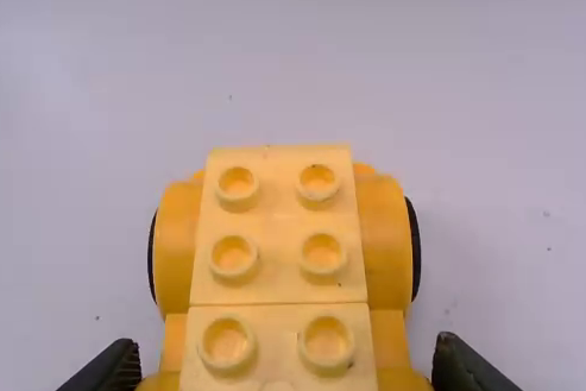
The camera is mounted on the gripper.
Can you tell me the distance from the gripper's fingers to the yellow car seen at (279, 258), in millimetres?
~27 millimetres

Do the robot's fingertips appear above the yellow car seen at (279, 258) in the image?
no

